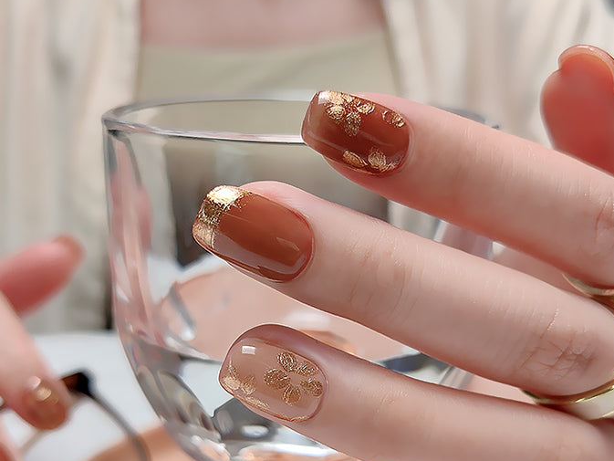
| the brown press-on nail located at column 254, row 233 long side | 17 millimeters |
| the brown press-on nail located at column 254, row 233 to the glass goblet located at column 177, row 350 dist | 42 millimeters |
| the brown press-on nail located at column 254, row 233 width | 10 millimeters |
